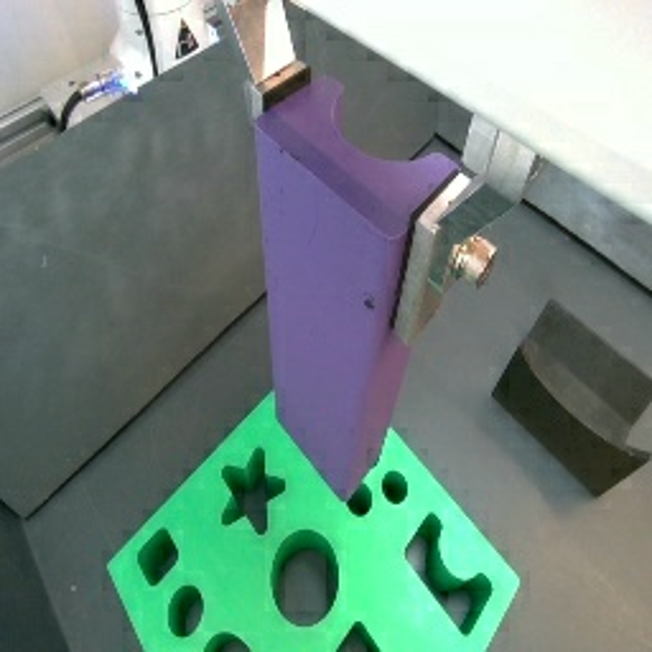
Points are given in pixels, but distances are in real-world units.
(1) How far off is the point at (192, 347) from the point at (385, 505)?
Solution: The distance is about 9.5 in.
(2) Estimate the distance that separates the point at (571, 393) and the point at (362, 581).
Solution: Close to 11.0 in.
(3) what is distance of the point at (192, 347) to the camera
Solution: It's roughly 17.2 in from the lens.
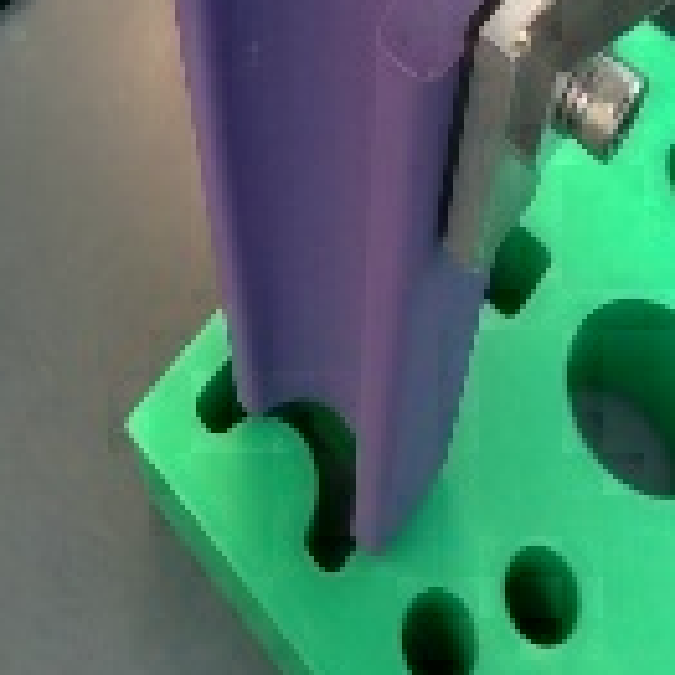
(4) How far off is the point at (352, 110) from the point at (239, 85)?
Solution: The distance is about 0.8 in.
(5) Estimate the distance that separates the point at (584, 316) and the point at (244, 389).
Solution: Close to 4.5 in.
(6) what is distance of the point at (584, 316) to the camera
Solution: It's roughly 10.5 in from the lens.
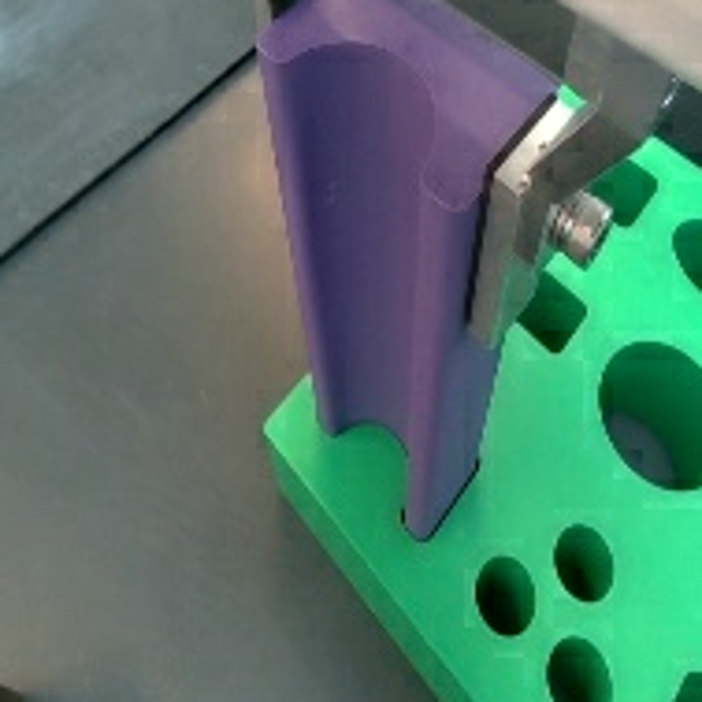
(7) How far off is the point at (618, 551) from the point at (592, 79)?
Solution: The distance is about 6.5 in.
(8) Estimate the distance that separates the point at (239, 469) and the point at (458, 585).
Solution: Close to 4.8 in.
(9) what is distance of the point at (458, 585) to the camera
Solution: It's roughly 8.3 in from the lens.
